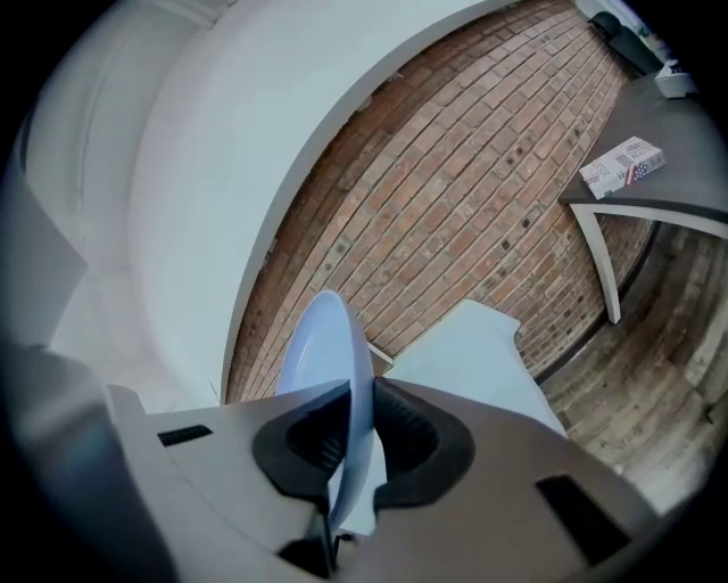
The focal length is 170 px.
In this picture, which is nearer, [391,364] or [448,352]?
[448,352]

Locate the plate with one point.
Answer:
(330, 352)

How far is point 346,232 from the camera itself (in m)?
0.56

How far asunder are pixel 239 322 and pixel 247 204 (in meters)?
0.61

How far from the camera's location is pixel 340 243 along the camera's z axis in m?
0.58

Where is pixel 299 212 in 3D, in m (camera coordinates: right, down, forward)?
(-0.238, -0.287, 0.562)

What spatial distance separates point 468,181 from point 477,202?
0.225ft

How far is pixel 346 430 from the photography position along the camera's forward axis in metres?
0.09

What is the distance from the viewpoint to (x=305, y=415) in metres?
0.06

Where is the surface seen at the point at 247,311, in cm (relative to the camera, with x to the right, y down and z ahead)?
(-62.8, 9.8, 80.4)

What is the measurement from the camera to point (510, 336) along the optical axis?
52.0cm

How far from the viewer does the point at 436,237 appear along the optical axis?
510 millimetres

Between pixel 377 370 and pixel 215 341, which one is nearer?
pixel 377 370

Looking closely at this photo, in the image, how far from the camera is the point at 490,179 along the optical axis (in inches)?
16.00

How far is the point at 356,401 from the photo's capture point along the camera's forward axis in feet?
0.31

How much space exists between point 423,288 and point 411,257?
0.381 feet

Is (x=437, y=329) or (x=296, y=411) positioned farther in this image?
(x=437, y=329)

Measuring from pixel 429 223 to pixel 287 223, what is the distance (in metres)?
0.50
